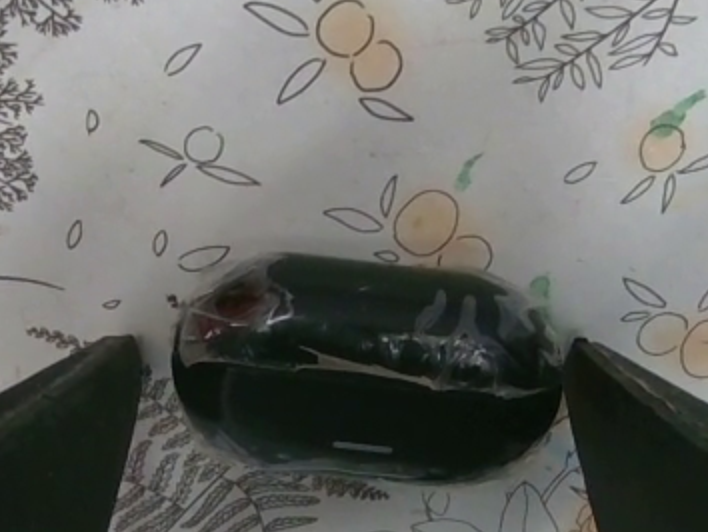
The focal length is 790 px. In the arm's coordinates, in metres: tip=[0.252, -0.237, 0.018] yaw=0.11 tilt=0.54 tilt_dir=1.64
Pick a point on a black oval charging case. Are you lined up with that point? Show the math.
Black oval charging case: pixel (317, 365)
Going straight down, the gripper lands at: (353, 358)
Error right in the image ~ -0.007 m
Error up in the image ~ 0.010 m
Image right, in the arm's axes = (cos(yaw), sin(yaw)) = (cos(0.11), sin(0.11)) = (0.994, 0.110)
Image up, in the arm's axes = (-sin(yaw), cos(yaw)) = (-0.110, 0.994)
Move = error right * image right + error up * image up = -0.007 * (0.994, 0.110) + 0.010 * (-0.110, 0.994) = (-0.008, 0.009) m
Target = tip + move = (0.252, -0.237) + (-0.008, 0.009) = (0.244, -0.228) m
Distance to move = sqrt((-0.008)**2 + 0.009**2) = 0.012 m
Lined up (within 0.02 m)? 0.012 < 0.02, so yes
